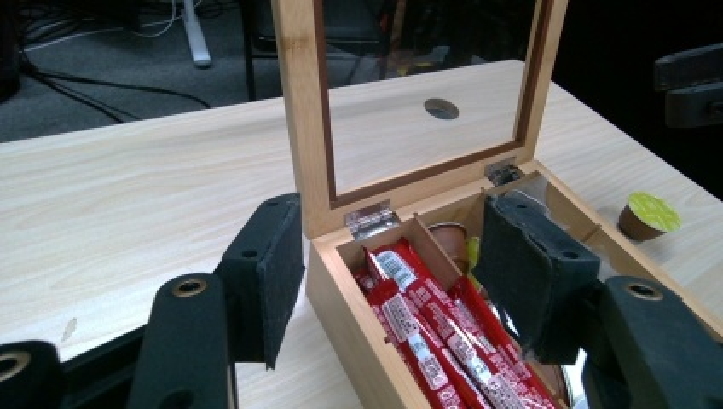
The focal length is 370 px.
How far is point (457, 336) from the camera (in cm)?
21.6
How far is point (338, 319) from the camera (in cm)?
24.2
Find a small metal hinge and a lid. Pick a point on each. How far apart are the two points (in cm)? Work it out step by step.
Small metal hinge: pixel (372, 218), depth ≈ 26.4 cm
Lid: pixel (365, 137), depth ≈ 24.4 cm
Offset across the image ≈ 5.5 cm
Depth offset = 26.4 - 24.4 = 2.0 cm
Straight-line distance = √(offset across the image² + depth offset²) = √(5.5² + 2.0²) = 5.9 cm
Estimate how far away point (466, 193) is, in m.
0.29
